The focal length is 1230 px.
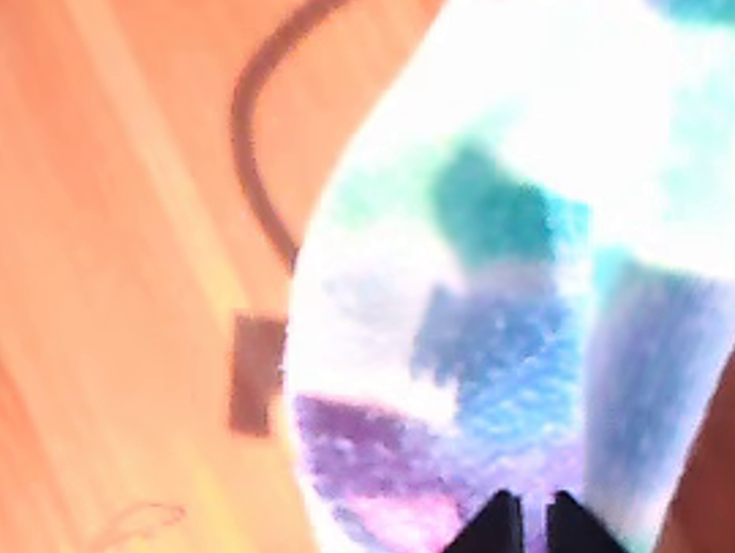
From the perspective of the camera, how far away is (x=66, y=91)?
209mm

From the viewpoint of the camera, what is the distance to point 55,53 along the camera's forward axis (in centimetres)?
20.9

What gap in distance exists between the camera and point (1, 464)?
8.67 inches

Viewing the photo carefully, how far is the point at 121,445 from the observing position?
0.684 feet

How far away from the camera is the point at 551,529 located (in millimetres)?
118

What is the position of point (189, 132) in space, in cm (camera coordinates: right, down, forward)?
(-2.8, -2.3, 19.9)

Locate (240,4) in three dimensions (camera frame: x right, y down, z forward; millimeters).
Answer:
(-19, -42, 193)

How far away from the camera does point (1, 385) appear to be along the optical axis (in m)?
0.219

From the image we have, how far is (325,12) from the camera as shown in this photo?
0.611 feet

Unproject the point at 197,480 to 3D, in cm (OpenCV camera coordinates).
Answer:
(-2.7, 3.3, 20.2)

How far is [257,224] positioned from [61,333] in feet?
0.137

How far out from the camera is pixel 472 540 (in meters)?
0.115

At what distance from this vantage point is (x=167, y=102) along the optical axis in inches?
7.88
